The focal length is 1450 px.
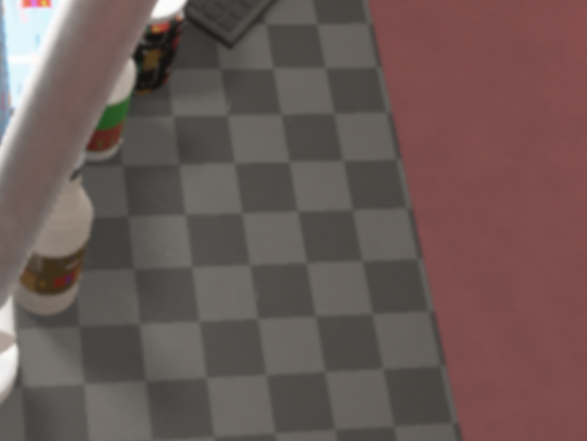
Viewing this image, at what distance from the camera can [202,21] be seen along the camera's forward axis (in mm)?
1447

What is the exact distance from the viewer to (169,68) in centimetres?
139.1

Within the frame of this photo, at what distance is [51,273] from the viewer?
120.3 centimetres

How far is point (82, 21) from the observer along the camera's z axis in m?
0.779

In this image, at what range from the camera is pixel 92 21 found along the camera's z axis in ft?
2.544

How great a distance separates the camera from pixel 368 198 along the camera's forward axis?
1407mm

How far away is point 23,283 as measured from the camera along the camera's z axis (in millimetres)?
1236

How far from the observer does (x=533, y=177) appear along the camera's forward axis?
7.600 ft
